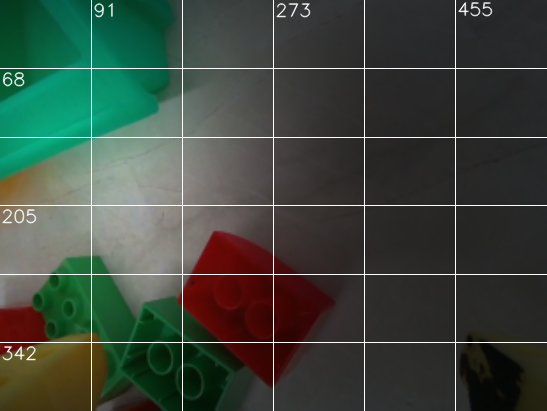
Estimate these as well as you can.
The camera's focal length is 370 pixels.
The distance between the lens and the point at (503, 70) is 118 mm.
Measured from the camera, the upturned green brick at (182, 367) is 136 mm away.
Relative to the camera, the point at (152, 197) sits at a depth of 178 mm.
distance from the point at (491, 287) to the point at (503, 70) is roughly 70 mm
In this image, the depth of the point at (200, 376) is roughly 140 mm.
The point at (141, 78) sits 156 mm from the camera.
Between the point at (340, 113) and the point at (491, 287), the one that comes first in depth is the point at (491, 287).
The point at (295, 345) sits 119 mm from the camera.
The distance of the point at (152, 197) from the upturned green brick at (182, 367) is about 81 mm.
